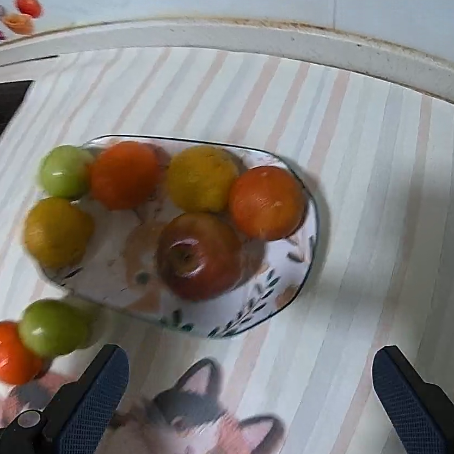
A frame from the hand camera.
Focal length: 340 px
how wide the red apple is? 5.8 centimeters
What is the depth value of the smaller yellow citrus located at (59, 229)? 24.8 centimeters
how far apart the smaller yellow citrus located at (59, 229) and the patterned oval plate located at (116, 276) 6.6 centimeters
